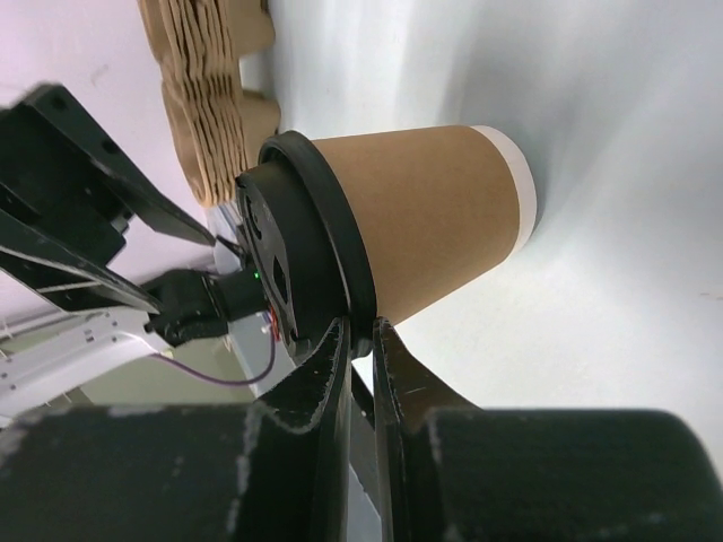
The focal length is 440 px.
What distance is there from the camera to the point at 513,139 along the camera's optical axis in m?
0.189

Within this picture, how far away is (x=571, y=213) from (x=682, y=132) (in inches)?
1.91

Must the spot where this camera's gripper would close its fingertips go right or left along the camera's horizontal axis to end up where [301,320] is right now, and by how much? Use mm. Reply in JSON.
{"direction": "left", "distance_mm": 20}

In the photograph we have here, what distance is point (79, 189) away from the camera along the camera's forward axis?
271 millimetres

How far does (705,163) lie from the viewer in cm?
13.1

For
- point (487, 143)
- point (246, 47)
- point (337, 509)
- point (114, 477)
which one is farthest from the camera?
point (246, 47)

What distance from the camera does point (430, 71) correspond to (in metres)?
0.219

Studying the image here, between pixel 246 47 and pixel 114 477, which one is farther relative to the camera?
pixel 246 47

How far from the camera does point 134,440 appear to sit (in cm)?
3.2

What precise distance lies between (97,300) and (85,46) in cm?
46.6

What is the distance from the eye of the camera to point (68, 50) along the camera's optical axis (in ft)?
1.823

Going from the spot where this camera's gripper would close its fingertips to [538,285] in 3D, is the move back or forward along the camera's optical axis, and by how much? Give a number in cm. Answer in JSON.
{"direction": "forward", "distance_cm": 5.2}

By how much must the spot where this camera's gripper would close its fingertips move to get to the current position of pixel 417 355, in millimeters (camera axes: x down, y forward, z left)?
(41, 168, -38)

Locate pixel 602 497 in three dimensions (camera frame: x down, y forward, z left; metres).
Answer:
(0.015, 0.030, -0.016)

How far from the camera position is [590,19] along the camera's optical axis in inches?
5.77

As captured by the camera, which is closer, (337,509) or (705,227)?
(337,509)

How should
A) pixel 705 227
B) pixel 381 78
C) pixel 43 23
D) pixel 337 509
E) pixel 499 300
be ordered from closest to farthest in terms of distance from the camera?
pixel 337 509 < pixel 705 227 < pixel 499 300 < pixel 381 78 < pixel 43 23

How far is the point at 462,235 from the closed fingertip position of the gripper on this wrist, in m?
0.047

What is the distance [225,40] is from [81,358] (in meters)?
0.376

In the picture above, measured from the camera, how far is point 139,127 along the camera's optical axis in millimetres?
664

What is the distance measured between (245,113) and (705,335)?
0.335 metres

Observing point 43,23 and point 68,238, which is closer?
point 68,238

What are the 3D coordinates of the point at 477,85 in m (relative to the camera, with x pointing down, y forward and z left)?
(-0.084, 0.196, -0.049)

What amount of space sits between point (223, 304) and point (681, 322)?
486mm

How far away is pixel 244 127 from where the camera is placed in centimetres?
35.5

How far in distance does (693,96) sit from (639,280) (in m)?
0.063

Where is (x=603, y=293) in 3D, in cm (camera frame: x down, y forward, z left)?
(0.8, 17.4, -9.4)
